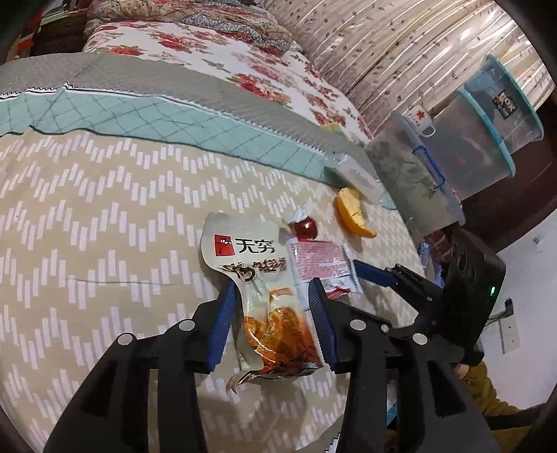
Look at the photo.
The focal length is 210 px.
<question>Going by depth from the camera, is the mug near [421, 120] the nearer one relative to the cream snack pouch near [257, 289]? Write 1 for yes and 0 for no.</question>
<answer>0</answer>
<question>Report the depth value at the small red wrapper near [305, 227]. (in inches)</question>
<answer>7.9</answer>
<question>distance camera the spot at pixel [300, 52]
(in inches)</question>
<answer>48.0</answer>
